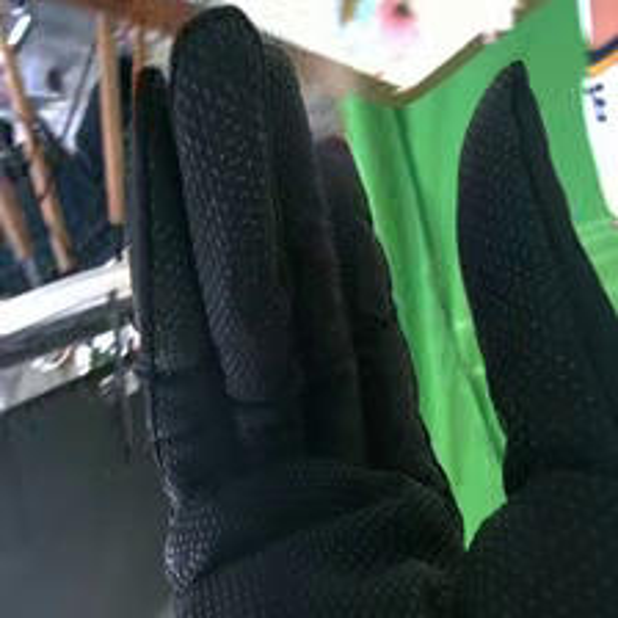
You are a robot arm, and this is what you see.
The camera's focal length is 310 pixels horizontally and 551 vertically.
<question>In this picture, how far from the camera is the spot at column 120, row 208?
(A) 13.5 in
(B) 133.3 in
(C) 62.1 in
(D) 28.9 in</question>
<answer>(D) 28.9 in</answer>
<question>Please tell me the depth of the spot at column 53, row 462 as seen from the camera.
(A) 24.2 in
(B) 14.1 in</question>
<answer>(A) 24.2 in</answer>
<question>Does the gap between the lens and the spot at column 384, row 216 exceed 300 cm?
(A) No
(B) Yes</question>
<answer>(A) No</answer>
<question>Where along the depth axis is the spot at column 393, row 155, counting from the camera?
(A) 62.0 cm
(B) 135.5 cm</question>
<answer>(B) 135.5 cm</answer>
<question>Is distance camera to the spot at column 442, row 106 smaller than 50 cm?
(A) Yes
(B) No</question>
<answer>(B) No</answer>
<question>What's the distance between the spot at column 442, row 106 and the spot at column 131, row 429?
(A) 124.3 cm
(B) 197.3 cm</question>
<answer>(A) 124.3 cm</answer>
